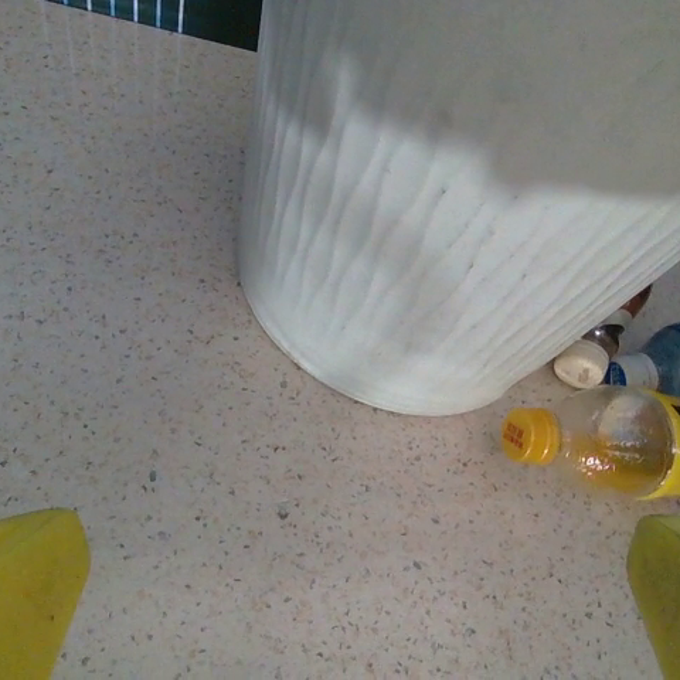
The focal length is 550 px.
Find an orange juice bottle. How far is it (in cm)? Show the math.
Position in the image: (639, 442)
Edge pixels: (645, 497), (664, 395)
Apparent size = sqrt((664 - 645)**2 + (497 - 395)**2) = 104 px
Actual size ~ 5.7 cm
Distance = focal length * actual size / apparent size = 550 * 5.7 / 104 = 30.1 cm
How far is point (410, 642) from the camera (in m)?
0.252
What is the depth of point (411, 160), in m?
0.188
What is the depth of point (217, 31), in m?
0.484
